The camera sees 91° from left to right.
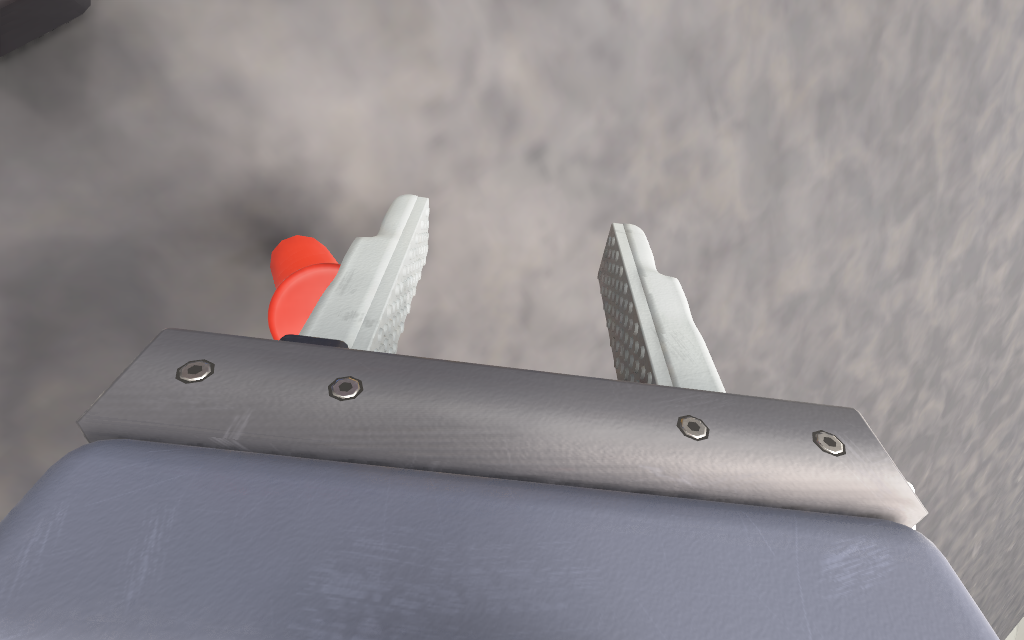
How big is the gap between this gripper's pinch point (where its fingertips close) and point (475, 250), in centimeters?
12.9

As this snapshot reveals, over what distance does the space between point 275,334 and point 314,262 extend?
33 millimetres

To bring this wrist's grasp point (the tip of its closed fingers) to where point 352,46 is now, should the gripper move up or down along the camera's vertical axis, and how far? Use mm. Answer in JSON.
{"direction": "up", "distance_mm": 96}

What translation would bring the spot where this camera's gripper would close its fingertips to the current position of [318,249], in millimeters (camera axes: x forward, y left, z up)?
(43, 80, 2)

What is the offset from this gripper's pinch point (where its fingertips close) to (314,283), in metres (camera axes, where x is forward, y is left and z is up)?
(-0.001, 0.064, -0.015)

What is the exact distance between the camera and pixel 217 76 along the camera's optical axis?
20.8cm

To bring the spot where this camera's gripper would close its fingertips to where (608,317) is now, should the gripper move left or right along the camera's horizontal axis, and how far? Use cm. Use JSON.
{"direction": "right", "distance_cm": 2.6}

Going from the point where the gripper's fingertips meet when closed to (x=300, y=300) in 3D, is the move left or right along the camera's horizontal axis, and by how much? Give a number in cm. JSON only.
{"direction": "left", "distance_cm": 6.9}

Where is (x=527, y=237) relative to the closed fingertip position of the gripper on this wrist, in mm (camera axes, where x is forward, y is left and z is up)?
(139, -8, 23)

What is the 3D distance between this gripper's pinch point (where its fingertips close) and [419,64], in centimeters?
13.3

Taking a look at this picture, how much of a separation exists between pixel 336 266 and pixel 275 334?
29 millimetres

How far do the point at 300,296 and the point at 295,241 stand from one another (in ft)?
0.21

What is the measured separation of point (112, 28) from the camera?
18.8 centimetres

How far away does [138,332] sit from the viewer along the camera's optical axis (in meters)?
0.23

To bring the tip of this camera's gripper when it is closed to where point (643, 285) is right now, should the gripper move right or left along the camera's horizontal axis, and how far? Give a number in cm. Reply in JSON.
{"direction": "right", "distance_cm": 3.2}

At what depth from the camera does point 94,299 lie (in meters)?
0.21

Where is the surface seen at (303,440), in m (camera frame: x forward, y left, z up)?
(0.064, 0.026, -0.015)

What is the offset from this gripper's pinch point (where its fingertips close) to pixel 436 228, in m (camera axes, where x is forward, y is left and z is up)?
(0.111, 0.042, 0.023)

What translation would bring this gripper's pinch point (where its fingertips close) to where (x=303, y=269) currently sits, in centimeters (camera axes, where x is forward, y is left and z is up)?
(-0.3, 6.7, -1.0)

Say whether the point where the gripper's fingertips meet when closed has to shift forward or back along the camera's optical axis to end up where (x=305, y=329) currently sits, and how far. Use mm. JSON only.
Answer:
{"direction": "back", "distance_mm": 63}
